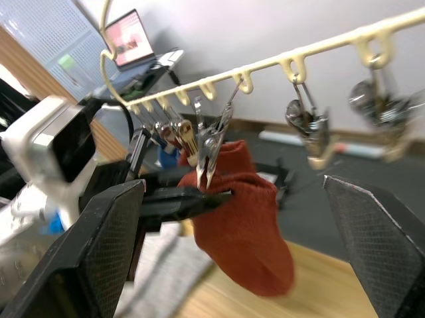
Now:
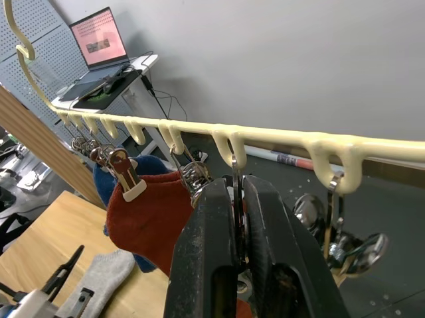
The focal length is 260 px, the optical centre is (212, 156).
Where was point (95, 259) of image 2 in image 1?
hidden
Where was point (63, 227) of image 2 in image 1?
hidden
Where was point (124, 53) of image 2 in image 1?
[151, 51]
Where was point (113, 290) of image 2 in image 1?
[165, 253]
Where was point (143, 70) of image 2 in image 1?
[170, 66]
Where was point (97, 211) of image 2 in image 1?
hidden
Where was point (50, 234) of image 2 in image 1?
hidden
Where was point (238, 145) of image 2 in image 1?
moved
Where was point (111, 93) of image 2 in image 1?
[142, 89]
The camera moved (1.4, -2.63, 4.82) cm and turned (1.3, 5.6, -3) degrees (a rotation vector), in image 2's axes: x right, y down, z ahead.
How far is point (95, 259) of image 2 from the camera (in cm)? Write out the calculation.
In image 1: hidden, so can't triangulate
Depth by eye ≈ 42.6 cm
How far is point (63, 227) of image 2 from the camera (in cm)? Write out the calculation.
In image 1: hidden, so can't triangulate
Depth by eye ≈ 53.0 cm
